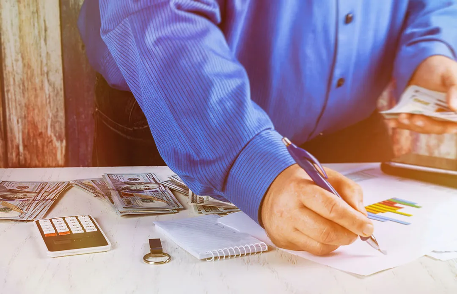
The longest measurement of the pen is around 0.15 meters.
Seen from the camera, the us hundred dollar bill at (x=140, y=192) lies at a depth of 0.77 meters.
